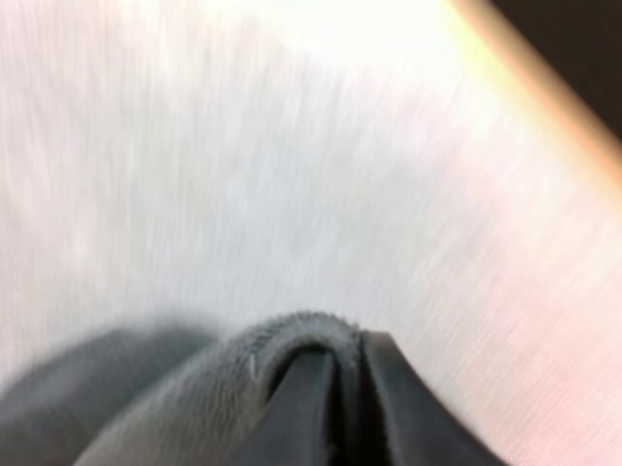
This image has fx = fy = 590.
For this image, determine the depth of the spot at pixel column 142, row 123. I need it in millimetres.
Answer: 475 millimetres.
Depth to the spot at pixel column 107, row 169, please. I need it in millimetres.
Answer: 455 millimetres.
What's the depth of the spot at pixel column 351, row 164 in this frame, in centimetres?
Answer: 49.5 centimetres.
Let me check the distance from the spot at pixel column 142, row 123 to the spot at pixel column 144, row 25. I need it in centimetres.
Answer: 9.9 centimetres.
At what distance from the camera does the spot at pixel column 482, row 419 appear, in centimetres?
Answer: 42.6 centimetres.
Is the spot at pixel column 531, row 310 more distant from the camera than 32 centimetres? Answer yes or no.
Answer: Yes.
